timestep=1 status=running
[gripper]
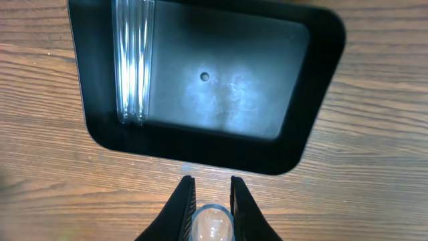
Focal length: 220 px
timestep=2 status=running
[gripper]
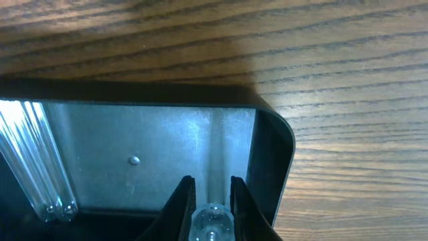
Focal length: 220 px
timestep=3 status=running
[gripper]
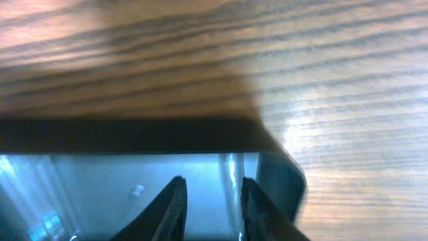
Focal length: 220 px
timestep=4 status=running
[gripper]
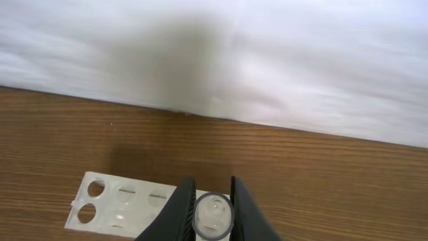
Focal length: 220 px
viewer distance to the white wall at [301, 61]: 257 millimetres.
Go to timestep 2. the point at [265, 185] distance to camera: 126 millimetres.
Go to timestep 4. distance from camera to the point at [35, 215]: 274 millimetres.
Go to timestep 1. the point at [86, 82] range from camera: 168 millimetres.
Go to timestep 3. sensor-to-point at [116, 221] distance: 163 millimetres.
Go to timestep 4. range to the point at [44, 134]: 319 millimetres.
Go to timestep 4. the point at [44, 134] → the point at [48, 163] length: 46 millimetres.
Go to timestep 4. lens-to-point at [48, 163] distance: 303 millimetres.
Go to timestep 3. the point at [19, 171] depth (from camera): 138 millimetres.
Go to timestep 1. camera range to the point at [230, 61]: 190 millimetres.
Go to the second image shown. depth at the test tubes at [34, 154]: 146 millimetres.
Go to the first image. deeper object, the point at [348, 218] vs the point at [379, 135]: The point at [348, 218].
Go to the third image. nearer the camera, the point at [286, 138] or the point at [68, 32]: The point at [68, 32].
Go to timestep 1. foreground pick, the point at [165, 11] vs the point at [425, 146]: The point at [165, 11].
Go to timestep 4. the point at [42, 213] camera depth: 276 millimetres.
